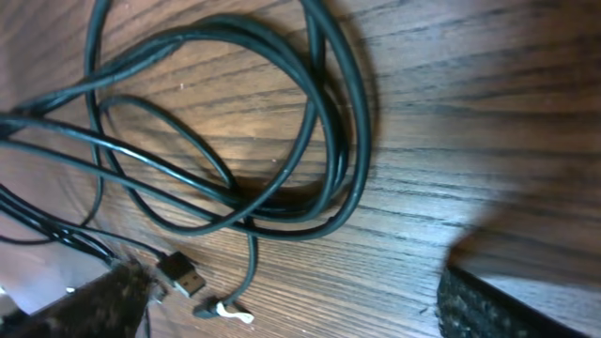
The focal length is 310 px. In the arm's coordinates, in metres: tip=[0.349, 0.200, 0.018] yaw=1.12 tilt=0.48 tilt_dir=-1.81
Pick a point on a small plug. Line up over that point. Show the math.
Small plug: pixel (176, 267)
Where the gripper would land: (325, 235)
Error right in the image ≈ -0.088 m
Error up in the image ≈ -0.058 m
Image right, in the arm's axes = (cos(yaw), sin(yaw)) = (cos(1.12), sin(1.12)) = (0.436, 0.900)
Image up, in the arm's axes = (-sin(yaw), cos(yaw)) = (-0.900, 0.436)
Move = error right · image right + error up · image up = -0.088 · (0.436, 0.900) + (-0.058) · (-0.900, 0.436) = (0.014, -0.104) m
Target = tip + move = (0.349, 0.200) + (0.014, -0.104) = (0.363, 0.096) m
Length of the move = √(0.014² + (-0.104)²) = 0.105 m
Lined up already (within 0.02 m)? 0.105 ≥ 0.02, so no
